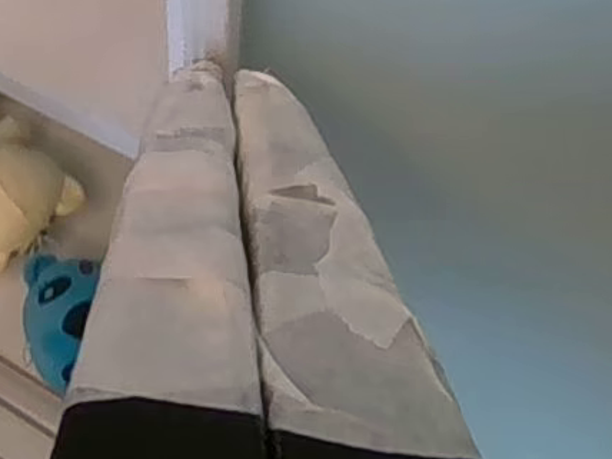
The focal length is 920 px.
**2000 mm: is the spot at 50,408 farther than that from the camera? True or false?**
false

**Measure the straight-line distance from the spot at 26,359 to the spot at 39,150. Answer in mm. Reply in plain English.**
~195 mm

**Say how far the spot at 50,408 is from the spot at 35,445. Answer in mm. Reply in plain English.**
I get 34 mm.

**Quick one: depth of the spot at 39,150? Answer in mm. Reply in plain English.**
That's 848 mm.

**Depth of the spot at 35,445 from the viewer? Answer in mm. Reply in plain English.**
The spot at 35,445 sits about 779 mm away.

**Estimate how far from the lens the spot at 26,359 is. Answer in mm. Reply in plain English.**
811 mm, roughly.

